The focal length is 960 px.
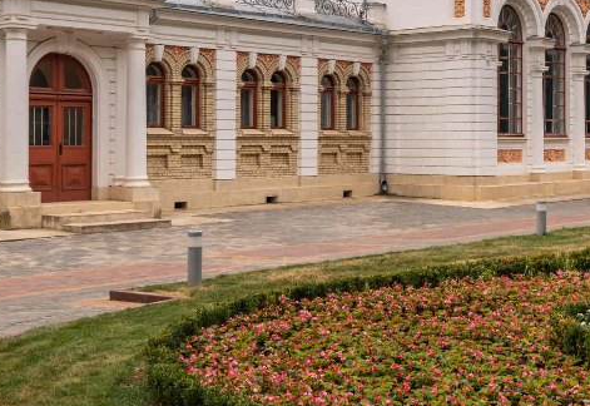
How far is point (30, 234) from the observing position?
19.0m

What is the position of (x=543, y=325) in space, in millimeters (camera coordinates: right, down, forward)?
(2338, 1160, 8975)

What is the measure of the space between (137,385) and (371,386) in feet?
6.26

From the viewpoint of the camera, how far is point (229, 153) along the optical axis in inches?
1004

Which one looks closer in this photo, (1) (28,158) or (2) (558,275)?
(2) (558,275)

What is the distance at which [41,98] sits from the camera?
21.7m

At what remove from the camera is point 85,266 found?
50.3ft

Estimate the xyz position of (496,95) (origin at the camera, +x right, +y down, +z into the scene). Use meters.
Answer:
(5.93, -3.14, 27.78)

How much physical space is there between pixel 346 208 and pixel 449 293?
48.4ft

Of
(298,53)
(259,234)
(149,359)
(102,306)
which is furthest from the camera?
(298,53)

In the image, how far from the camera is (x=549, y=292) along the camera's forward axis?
10.5 m

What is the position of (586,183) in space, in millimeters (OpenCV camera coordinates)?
(9445, -597, 30386)

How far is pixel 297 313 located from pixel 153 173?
1477 centimetres

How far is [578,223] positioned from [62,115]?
11656mm

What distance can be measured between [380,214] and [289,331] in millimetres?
14511

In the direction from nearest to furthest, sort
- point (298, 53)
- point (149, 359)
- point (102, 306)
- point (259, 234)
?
point (149, 359) < point (102, 306) < point (259, 234) < point (298, 53)

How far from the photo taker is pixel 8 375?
27.0 ft

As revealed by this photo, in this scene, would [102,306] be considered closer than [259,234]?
Yes

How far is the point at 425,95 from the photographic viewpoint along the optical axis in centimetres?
2841

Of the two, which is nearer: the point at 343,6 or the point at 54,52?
the point at 54,52

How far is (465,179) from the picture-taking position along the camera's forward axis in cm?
2759

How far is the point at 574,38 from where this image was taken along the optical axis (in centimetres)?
3073

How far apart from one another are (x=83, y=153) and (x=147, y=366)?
14978 mm
